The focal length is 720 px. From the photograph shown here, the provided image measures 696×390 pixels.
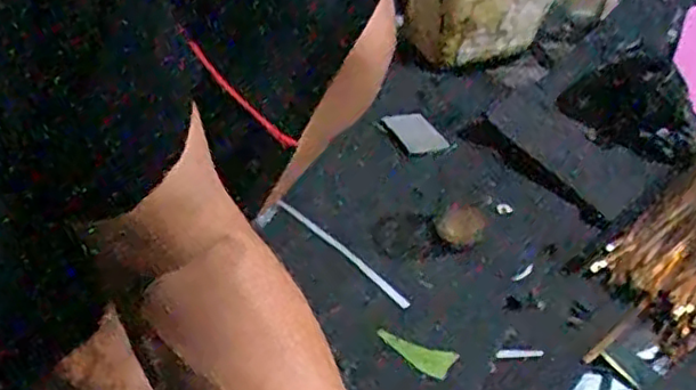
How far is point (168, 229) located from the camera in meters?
0.35

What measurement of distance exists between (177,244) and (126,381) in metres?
0.26

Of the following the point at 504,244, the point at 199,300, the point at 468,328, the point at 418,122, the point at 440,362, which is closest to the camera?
the point at 199,300

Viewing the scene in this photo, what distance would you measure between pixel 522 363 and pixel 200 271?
0.41 meters

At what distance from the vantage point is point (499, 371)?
0.67 metres

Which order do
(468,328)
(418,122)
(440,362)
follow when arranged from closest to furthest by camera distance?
(440,362)
(468,328)
(418,122)

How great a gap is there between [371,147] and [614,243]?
11.57 inches

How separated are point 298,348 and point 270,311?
2.2 cm

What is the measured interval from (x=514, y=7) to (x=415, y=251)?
41.6 centimetres

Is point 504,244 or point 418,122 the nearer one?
point 504,244

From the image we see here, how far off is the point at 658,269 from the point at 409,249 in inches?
10.21

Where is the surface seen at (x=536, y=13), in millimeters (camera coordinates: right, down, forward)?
(282, -272, 1069)

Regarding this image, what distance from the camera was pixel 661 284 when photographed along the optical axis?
2.330ft

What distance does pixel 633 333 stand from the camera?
27.10 inches

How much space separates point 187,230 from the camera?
35.4 centimetres

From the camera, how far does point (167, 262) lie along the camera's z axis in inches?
13.72

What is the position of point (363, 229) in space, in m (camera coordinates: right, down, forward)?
(0.017, 0.039, 0.807)

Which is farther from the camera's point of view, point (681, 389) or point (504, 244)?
point (504, 244)

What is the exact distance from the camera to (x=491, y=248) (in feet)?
2.53

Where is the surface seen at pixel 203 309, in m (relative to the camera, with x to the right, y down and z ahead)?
(-0.069, 0.055, 0.347)

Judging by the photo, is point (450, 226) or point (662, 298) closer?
point (662, 298)

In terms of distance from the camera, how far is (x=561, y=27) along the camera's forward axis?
3.510 ft

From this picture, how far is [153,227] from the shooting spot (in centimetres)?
34.9
